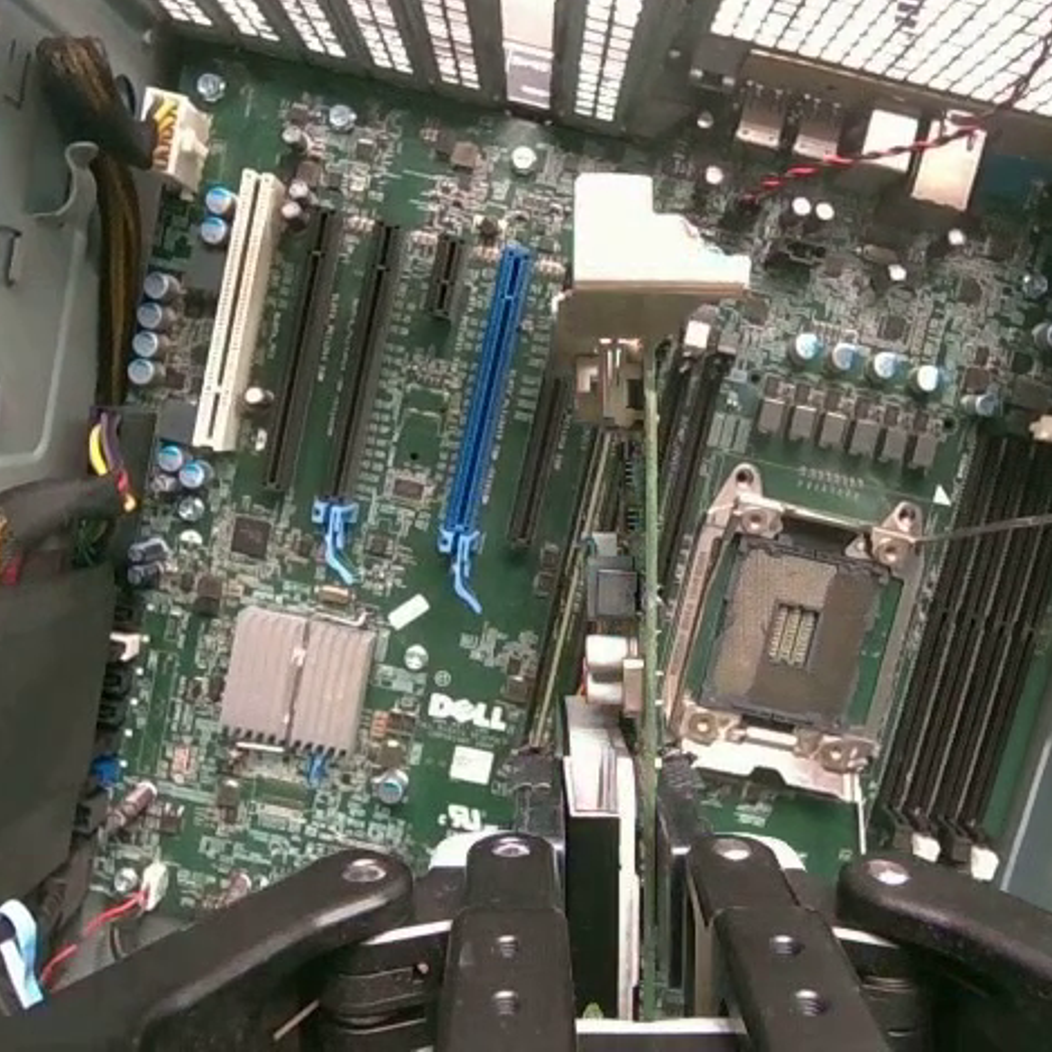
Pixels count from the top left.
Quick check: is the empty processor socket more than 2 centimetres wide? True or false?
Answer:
True
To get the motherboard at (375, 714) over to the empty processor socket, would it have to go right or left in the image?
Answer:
right
